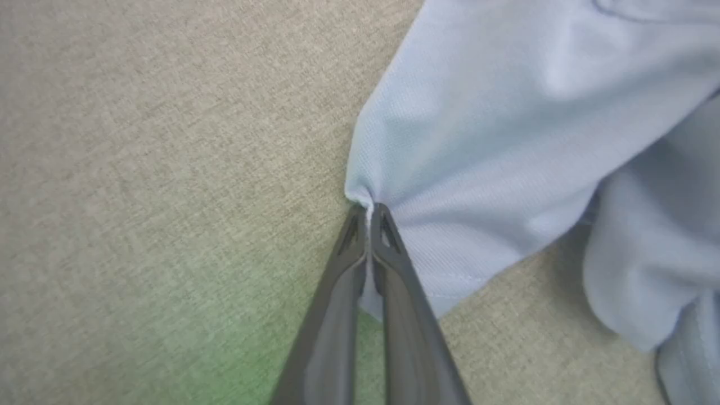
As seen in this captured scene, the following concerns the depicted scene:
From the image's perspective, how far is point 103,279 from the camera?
0.087 m

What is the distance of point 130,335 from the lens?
0.084 m

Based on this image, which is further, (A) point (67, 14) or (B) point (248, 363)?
(A) point (67, 14)

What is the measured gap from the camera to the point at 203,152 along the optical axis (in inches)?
3.78

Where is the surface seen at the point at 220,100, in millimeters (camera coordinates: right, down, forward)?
(-50, -33, 100)

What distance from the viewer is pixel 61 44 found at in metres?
0.104

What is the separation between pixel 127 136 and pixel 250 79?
4.8 centimetres

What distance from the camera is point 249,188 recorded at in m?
0.094

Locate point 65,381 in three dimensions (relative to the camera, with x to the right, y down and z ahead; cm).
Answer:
(-9.4, 6.1, 8.1)

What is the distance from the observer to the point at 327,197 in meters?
0.094

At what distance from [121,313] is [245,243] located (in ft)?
0.148

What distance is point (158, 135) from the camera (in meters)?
0.097

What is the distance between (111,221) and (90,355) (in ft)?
0.142

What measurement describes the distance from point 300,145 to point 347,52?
0.041 meters

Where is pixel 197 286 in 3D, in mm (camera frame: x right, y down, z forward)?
(-52, 31, 88)

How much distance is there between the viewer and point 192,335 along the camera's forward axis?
85 mm

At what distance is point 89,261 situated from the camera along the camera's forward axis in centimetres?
8.8

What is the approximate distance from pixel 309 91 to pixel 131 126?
0.216 feet

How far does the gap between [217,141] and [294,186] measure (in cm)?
3.2
